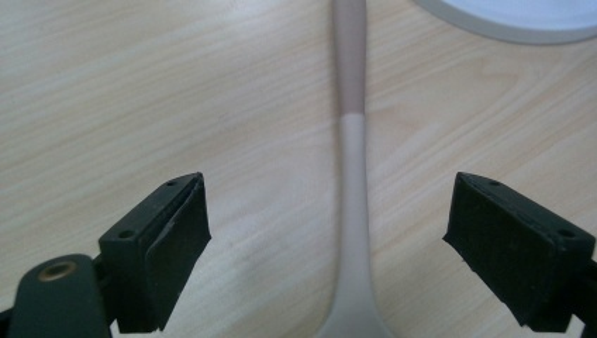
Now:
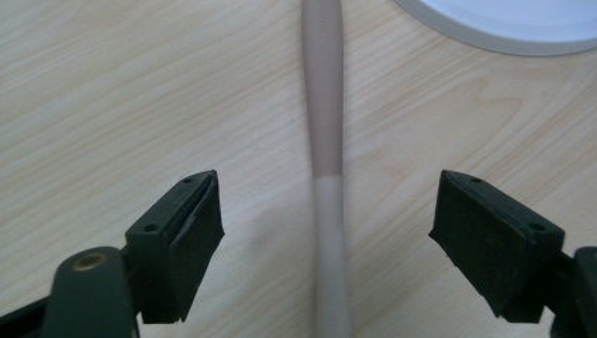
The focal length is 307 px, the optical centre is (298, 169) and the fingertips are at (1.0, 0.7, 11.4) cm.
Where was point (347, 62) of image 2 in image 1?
[368, 38]
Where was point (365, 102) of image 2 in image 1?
[383, 69]
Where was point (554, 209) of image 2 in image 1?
[548, 164]
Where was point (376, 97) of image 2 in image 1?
[392, 66]
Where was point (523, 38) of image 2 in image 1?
[517, 25]
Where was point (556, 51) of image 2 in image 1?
[546, 39]
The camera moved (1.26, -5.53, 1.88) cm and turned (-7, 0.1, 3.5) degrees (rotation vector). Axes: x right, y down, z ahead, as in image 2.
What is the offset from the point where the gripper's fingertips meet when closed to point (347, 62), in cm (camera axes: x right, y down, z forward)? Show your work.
Match in image 1: (368, 38)
Lens distortion: small
With the camera's turn undone = (368, 38) rotated by (7, -0.1, -3.5) degrees = (362, -13)
Disparity in y = -13 - 62 = -75 px
Pixels from centre = -13 - 169 = -182 px
Depth = (focal length * move down - pixels from centre * move ahead) / disparity = (307 * (-5.53) - (-182) * 1.88) / (-75) = (-1697.71 - (-342.16)) / (-75) = -1355.55 / (-75) = 18.1 cm
Right of the camera = (x - centre x) * depth / focal length = (347 - 298) * 18.1 / 307 = 2.9 cm
Down from the camera = (y - centre y) * depth / focal length = (62 - 169) * 18.1 / 307 = -6.3 cm
From the fingertips = (right, down, depth) - fingertips = (2.9, -6.3, 18.1) - (1.0, 0.7, 11.4) = (1.9, -7.0, 6.7) cm
Is that point where the fingertips would close? no
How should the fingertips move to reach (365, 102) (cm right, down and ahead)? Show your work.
Match in image 1: (383, 69)
Lens distortion: small
With the camera's turn undone = (383, 69) rotated by (7, -0.1, -3.5) degrees = (379, 20)
Disparity in y = 20 - 102 = -82 px
Pixels from centre = 20 - 169 = -149 px
Depth = (focal length * move down - pixels from centre * move ahead) / disparity = (307 * (-5.53) - (-149) * 1.88) / (-82) = (-1697.71 - (-280.12)) / (-82) = -1417.59 / (-82) = 17.3 cm
Right of the camera = (x - centre x) * depth / focal length = (365 - 298) * 17.3 / 307 = 3.8 cm
Down from the camera = (y - centre y) * depth / focal length = (102 - 169) * 17.3 / 307 = -3.8 cm
From the fingertips = (right, down, depth) - fingertips = (3.8, -3.8, 17.3) - (1.0, 0.7, 11.4) = (2.8, -4.5, 5.9) cm
Is that point where the fingertips would close? no
